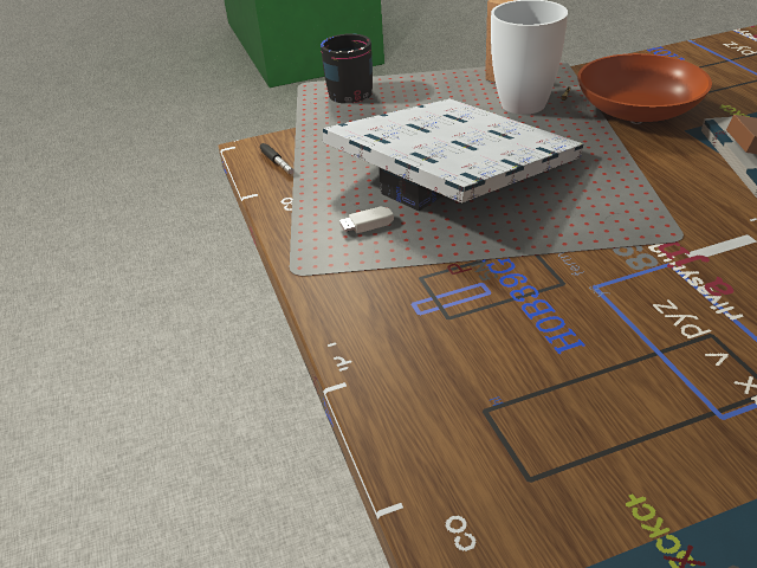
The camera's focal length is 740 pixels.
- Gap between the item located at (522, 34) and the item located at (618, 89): 0.8 inches
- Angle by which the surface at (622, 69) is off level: 53°
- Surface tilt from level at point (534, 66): 84°
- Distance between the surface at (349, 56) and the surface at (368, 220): 9.6 inches
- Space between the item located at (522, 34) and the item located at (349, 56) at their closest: 5.0 inches
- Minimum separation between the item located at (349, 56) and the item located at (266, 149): 4.6 inches
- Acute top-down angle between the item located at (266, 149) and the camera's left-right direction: 58°
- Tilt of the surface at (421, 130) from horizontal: 12°
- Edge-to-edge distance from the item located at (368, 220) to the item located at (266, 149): 3.9 inches
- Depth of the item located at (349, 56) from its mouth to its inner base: 2.2 inches
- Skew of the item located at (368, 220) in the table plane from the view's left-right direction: 21°
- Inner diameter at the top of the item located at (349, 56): 1.8 inches
